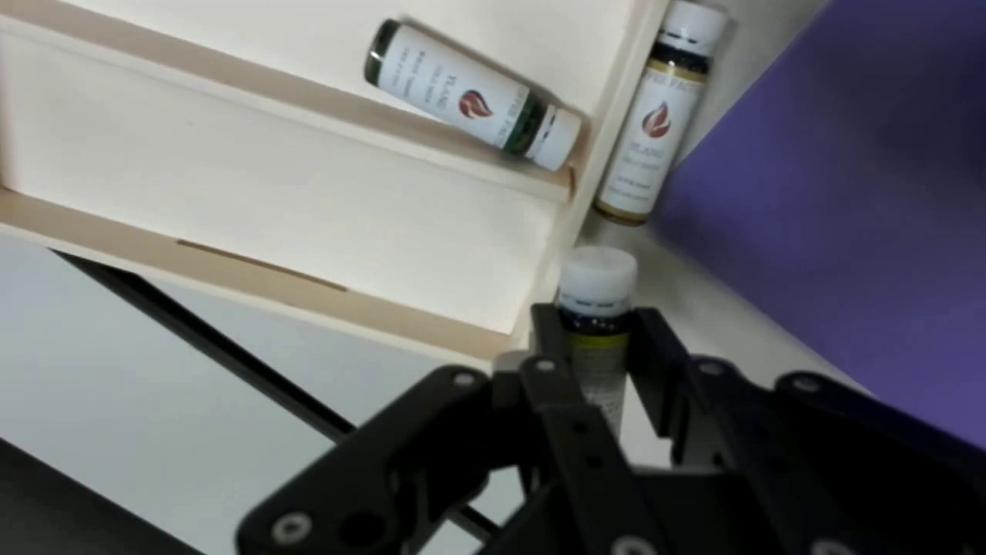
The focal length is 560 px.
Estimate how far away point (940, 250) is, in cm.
23.1
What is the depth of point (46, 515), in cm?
37.5
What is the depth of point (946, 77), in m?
0.200
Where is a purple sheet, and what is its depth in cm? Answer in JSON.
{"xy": [823, 201], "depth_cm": 22.6}
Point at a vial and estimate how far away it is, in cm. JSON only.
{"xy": [416, 68], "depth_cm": 19.3}
